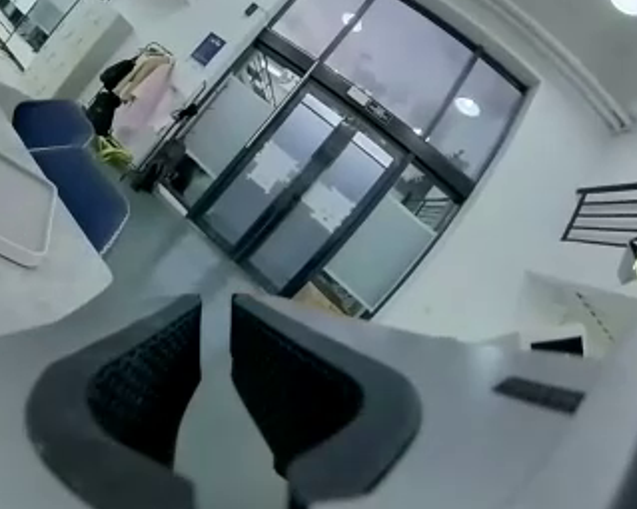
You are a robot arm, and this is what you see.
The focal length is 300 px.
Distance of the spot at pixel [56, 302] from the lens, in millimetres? approximately 356 millimetres
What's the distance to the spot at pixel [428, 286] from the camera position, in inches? approximately 150.3 inches
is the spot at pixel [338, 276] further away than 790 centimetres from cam no
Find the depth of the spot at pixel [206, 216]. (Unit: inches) approximately 144.9 inches
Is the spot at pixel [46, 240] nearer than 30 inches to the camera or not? yes
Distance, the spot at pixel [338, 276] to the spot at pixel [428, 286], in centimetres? approximately 106.4 centimetres
